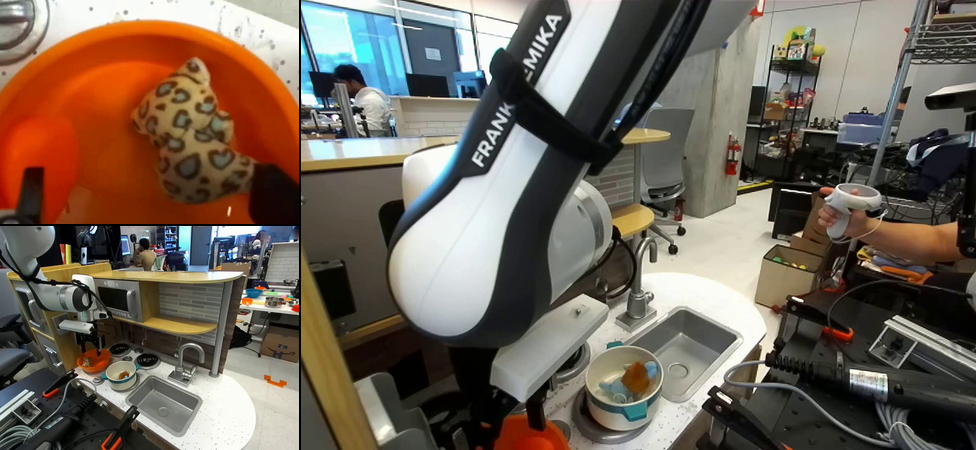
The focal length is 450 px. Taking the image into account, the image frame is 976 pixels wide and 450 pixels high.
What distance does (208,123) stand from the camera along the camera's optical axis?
0.215 m

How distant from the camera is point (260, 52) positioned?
0.273m

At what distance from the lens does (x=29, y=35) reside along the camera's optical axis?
235 mm

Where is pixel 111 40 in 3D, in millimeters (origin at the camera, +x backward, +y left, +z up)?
(-200, 17, 31)

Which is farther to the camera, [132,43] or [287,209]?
[132,43]

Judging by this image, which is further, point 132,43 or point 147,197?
point 147,197

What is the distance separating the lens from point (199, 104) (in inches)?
8.42

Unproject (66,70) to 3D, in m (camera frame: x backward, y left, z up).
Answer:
(-0.210, 0.039, 0.020)

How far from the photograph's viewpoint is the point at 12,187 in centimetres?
20.6

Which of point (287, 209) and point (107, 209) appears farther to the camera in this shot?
point (107, 209)

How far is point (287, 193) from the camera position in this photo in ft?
0.484

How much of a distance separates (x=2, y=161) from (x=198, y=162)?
0.296ft

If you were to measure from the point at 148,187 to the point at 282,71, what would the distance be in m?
0.104

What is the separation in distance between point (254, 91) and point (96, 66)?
7.5 centimetres

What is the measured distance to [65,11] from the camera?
0.794ft

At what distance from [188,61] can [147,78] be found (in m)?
0.028

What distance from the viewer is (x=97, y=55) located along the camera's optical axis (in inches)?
8.43

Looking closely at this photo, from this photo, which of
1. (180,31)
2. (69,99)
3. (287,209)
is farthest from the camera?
(69,99)

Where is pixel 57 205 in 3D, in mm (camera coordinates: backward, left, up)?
(-224, 47, -48)

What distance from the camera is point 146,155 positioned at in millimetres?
248

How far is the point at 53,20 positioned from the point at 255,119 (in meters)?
0.116

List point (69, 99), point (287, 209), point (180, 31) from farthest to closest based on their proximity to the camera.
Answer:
point (69, 99) → point (180, 31) → point (287, 209)
